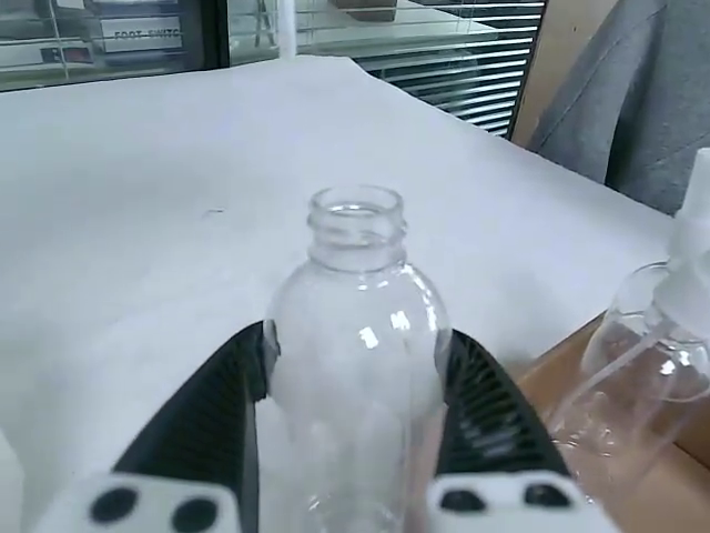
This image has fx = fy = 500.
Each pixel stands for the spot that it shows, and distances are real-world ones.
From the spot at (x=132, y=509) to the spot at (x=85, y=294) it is 26cm.
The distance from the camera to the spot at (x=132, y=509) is 7cm.
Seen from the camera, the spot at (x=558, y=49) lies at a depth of 98cm.
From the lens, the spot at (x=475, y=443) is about 9cm away.
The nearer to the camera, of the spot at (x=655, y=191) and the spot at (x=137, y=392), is the spot at (x=137, y=392).
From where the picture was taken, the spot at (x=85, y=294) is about 30cm away.
